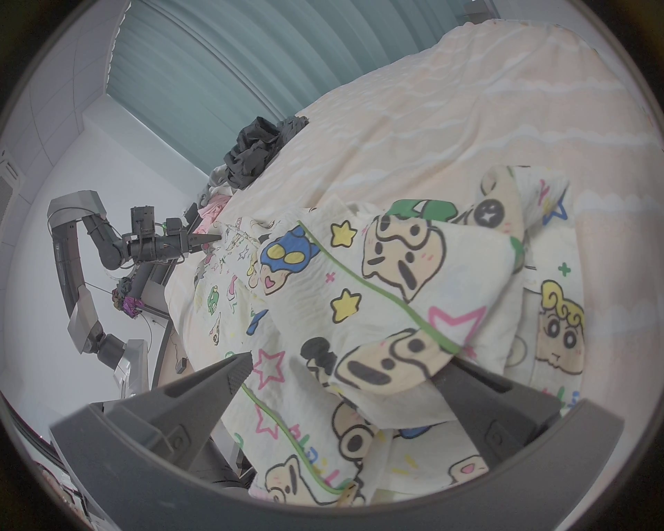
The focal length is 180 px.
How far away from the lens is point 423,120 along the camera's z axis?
0.169 meters

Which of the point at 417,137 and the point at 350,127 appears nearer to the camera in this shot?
the point at 417,137

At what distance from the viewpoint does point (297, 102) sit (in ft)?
3.799

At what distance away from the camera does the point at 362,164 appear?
191 mm

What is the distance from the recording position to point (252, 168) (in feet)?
1.721

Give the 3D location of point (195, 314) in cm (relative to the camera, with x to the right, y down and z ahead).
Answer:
(-28.1, 10.0, 30.8)

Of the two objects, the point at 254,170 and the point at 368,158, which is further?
the point at 254,170

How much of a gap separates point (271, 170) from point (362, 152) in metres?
0.360

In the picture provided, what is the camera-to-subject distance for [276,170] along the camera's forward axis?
431 millimetres

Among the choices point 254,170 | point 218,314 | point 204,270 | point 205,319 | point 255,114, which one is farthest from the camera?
point 255,114

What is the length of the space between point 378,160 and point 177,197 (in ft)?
9.353

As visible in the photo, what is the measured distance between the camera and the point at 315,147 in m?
0.340

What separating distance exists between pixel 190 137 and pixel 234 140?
0.669 m

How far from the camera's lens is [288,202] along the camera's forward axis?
0.268 meters

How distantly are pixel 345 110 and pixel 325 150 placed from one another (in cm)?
25.0

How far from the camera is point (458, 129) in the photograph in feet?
0.425

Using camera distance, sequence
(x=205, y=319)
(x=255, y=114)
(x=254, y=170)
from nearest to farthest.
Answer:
1. (x=205, y=319)
2. (x=254, y=170)
3. (x=255, y=114)

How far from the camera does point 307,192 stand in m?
0.235

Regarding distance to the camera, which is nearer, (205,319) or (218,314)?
(218,314)

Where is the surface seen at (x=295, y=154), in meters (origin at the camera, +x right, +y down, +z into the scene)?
(-0.094, -0.289, 0.414)

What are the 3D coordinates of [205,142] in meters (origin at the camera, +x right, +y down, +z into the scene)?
(-1.484, -1.449, 1.579)

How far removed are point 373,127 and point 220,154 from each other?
236.6 centimetres

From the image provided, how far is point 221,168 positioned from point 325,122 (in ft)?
1.701
